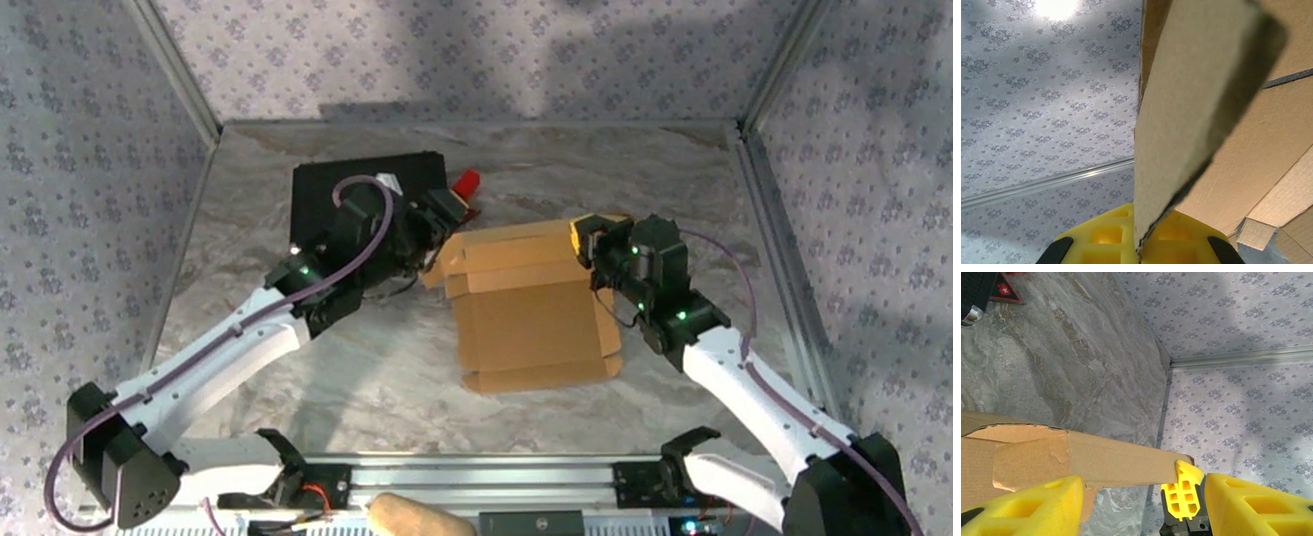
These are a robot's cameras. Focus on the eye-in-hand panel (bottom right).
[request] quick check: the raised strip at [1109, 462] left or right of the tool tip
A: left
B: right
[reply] A: left
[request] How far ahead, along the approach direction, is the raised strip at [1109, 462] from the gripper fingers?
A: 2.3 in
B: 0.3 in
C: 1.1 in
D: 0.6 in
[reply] A: 2.3 in
